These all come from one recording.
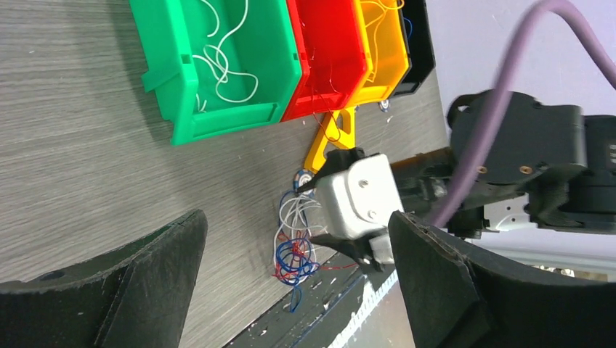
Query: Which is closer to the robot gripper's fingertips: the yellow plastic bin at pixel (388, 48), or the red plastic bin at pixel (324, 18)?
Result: red plastic bin
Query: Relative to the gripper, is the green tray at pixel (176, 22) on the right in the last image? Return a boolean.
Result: false
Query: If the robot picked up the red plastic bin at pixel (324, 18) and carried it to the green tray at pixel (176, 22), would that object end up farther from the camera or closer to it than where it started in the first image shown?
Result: closer
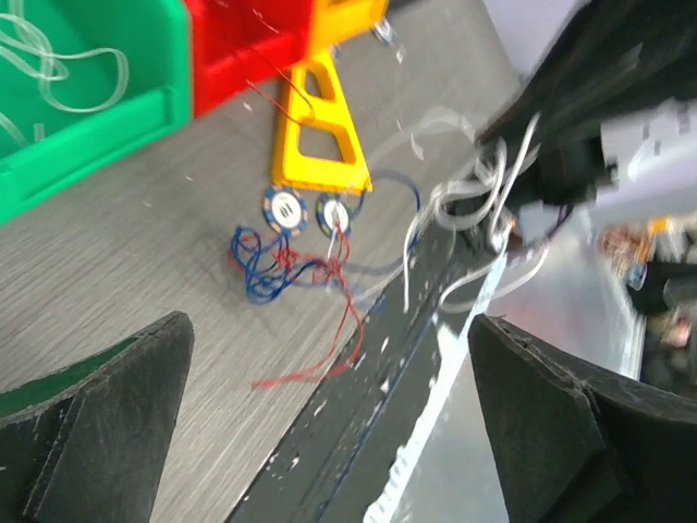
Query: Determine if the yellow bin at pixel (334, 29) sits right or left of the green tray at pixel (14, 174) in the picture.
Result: right
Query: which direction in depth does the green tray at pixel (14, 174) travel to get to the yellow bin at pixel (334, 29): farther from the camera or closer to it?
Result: farther
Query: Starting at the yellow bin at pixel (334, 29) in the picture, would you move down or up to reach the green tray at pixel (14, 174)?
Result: down
